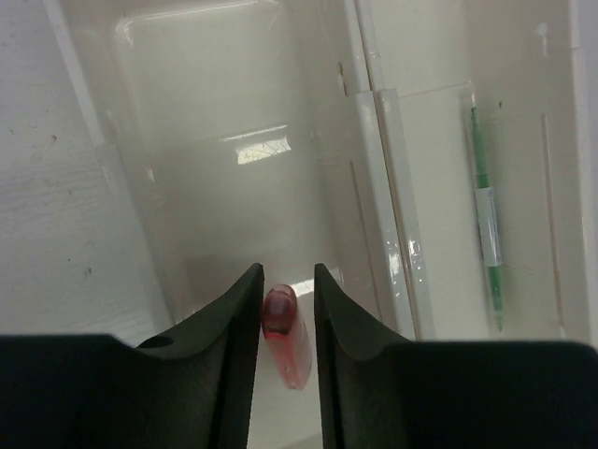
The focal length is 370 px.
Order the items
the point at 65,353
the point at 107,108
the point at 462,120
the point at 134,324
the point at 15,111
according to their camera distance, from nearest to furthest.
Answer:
the point at 65,353
the point at 107,108
the point at 15,111
the point at 134,324
the point at 462,120

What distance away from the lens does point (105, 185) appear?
0.553 feet

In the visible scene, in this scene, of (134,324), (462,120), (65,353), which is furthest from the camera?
(462,120)

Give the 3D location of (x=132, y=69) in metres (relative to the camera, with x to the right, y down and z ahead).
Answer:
(-0.076, -0.069, 0.159)

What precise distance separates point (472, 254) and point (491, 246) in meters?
0.012

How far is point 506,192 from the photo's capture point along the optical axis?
0.654 ft

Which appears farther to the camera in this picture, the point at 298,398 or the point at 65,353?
the point at 298,398

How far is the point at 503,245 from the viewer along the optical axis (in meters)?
0.213

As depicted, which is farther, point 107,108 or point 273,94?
point 273,94

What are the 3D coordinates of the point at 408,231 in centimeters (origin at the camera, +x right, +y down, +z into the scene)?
(4.0, 0.2, 14.2)

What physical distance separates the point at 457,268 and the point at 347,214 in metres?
0.093

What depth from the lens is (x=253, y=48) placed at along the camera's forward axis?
17.1cm

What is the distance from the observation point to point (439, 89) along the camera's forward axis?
0.647ft

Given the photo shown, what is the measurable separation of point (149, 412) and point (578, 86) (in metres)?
0.190

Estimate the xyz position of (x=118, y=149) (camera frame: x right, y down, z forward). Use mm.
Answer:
(-60, -25, 116)

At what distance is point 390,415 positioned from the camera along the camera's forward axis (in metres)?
0.036

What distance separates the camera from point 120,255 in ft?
0.574

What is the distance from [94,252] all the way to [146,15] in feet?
0.357

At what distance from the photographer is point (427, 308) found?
0.151m

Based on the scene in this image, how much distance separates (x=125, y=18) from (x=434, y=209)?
17.8cm

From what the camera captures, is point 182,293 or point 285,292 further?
point 182,293

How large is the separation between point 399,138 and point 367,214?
0.105 ft

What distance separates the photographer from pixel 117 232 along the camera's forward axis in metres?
0.173
